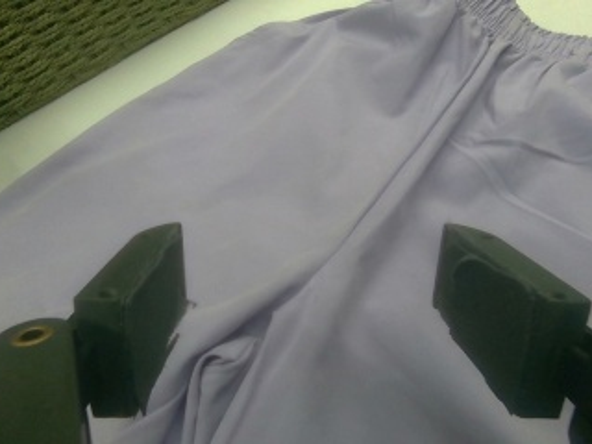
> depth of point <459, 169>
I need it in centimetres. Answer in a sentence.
The estimated depth of point <459, 169> from the camera is 20.9 cm.
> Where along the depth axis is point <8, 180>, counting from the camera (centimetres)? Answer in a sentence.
In camera coordinates, point <8, 180> has a depth of 24.5 cm.
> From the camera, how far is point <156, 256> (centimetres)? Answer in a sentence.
Point <156, 256> is at a depth of 8.1 cm.
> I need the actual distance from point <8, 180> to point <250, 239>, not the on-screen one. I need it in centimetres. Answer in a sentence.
The estimated distance from point <250, 239> to point <8, 180> is 17.2 cm.
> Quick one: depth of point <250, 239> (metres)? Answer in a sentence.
From where the picture was taken, point <250, 239> is about 0.194 m away.
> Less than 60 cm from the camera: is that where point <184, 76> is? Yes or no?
yes
